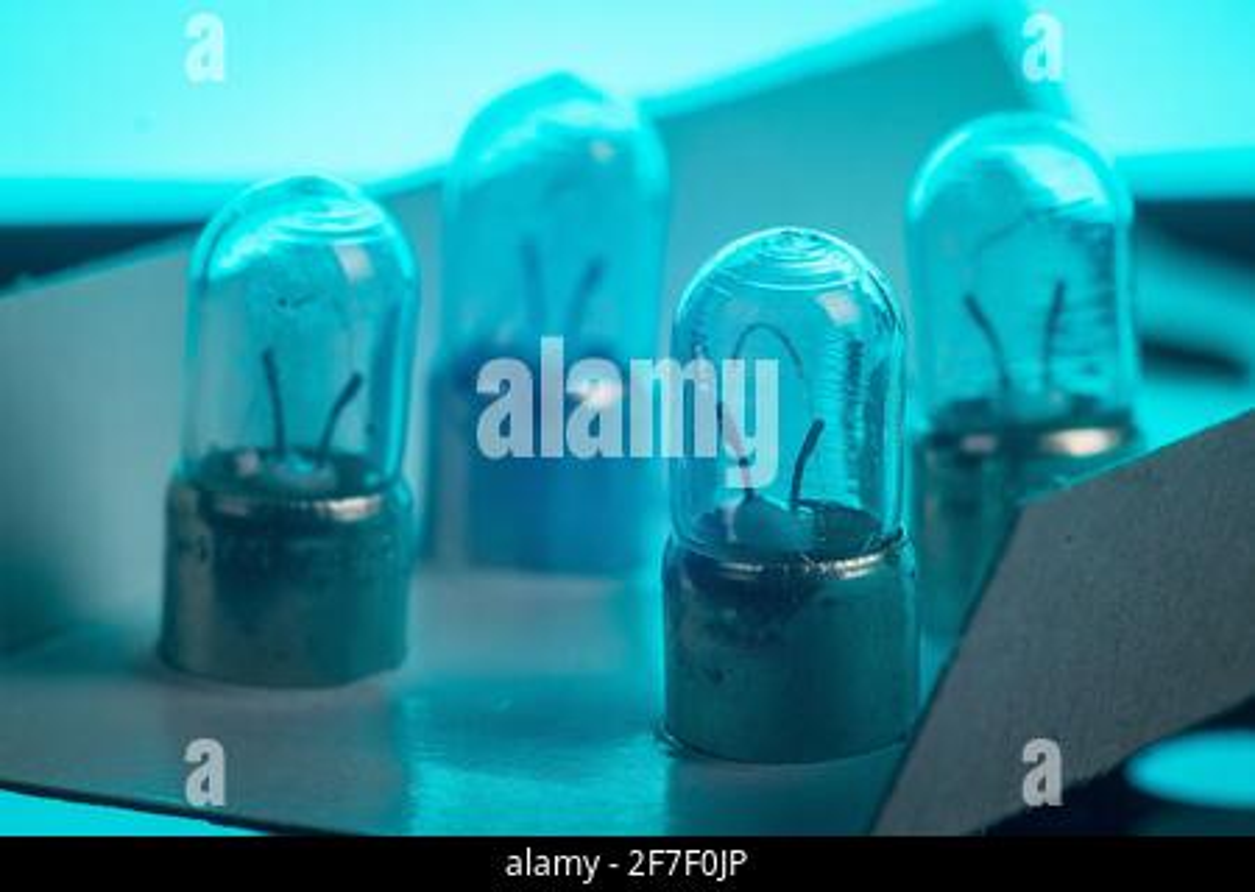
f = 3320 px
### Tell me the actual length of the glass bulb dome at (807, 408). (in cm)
1.2

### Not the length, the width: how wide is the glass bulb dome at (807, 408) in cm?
0.8

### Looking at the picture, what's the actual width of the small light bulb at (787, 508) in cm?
0.8

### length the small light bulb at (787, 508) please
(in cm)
1.9

